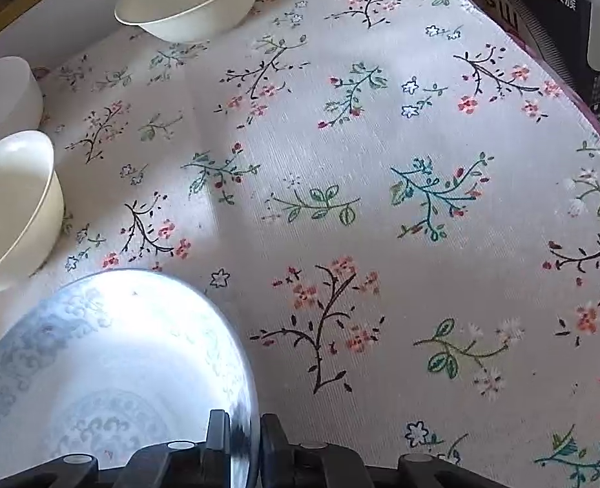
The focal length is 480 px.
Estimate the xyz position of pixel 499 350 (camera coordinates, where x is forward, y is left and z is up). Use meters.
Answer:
(0.160, -0.073, -0.036)

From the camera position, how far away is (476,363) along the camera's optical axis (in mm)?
160

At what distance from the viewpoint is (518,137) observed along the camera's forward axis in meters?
0.199

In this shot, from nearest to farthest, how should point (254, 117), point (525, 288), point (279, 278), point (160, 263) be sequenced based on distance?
point (525, 288) < point (279, 278) < point (160, 263) < point (254, 117)

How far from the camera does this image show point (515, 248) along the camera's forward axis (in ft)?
0.577

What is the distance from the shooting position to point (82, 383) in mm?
180

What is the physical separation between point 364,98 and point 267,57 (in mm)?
79

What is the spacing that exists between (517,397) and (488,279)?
46 millimetres

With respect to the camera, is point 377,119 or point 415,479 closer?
point 415,479

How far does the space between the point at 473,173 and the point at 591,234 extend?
0.188ft

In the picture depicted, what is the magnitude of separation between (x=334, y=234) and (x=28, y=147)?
195 mm

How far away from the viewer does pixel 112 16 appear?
376 mm

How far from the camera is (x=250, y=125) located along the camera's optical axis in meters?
0.254

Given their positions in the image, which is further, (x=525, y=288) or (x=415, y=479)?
(x=525, y=288)

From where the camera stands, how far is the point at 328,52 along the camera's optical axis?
10.53 inches

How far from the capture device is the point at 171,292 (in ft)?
0.549

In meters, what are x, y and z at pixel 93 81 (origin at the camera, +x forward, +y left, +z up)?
(0.337, 0.156, 0.132)

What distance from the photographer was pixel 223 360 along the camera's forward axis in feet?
0.515

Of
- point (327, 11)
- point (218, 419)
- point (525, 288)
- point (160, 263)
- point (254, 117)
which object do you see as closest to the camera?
point (218, 419)

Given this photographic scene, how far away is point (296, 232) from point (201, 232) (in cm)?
4.7

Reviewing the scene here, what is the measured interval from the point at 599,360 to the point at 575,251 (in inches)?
1.71

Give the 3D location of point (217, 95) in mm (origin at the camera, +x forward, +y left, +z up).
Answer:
(277, 47, 90)

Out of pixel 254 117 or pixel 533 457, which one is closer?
pixel 533 457
